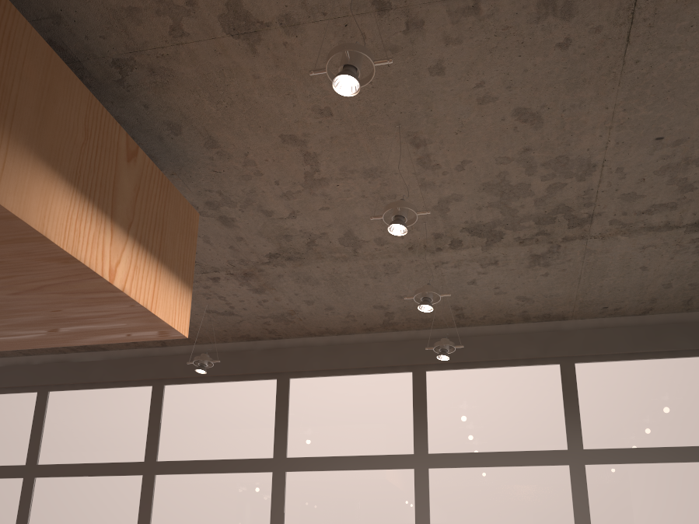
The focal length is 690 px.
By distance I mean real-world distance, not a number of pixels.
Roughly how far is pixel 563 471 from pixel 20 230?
11.9ft

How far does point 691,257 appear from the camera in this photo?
151 inches

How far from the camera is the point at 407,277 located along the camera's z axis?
4136 mm

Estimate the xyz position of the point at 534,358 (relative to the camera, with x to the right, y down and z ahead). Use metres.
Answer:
(1.28, 0.67, 4.70)

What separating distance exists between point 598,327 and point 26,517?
4451mm

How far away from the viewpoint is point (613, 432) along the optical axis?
438cm

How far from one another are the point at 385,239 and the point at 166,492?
105 inches

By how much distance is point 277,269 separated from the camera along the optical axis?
406 centimetres

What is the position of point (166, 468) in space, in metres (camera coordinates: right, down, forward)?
(-1.36, 1.53, 4.98)

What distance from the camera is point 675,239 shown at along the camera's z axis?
3.65 meters

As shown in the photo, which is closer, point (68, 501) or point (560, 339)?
point (560, 339)

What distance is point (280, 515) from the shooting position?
183 inches

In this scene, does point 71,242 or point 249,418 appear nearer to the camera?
point 71,242

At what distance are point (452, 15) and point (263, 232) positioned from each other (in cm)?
168

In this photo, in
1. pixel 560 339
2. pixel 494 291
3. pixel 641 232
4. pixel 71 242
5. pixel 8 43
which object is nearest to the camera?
pixel 8 43

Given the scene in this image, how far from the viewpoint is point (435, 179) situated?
3154 millimetres

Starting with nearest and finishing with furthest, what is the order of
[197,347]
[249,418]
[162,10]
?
[162,10] → [249,418] → [197,347]

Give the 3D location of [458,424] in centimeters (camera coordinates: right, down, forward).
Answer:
(75, 111, 463)

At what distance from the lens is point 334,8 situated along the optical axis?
226 cm

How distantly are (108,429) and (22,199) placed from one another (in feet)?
12.3

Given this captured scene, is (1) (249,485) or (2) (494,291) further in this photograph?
(1) (249,485)

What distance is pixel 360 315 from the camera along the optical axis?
4.73 meters

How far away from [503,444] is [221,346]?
2259mm
